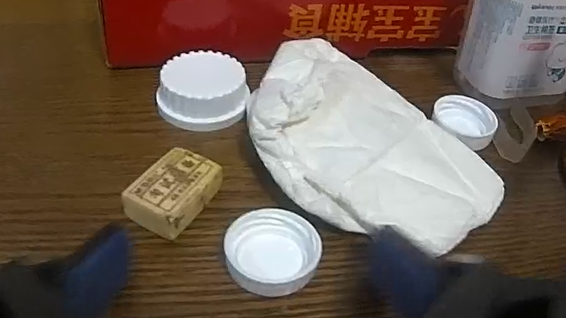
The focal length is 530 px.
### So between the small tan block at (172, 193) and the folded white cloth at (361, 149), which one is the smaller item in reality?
The small tan block

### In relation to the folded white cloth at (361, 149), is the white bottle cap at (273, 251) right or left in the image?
Left

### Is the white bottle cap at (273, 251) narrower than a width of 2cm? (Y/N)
N

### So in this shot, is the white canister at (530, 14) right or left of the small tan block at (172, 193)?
Right

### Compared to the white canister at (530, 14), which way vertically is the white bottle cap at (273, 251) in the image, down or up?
Down

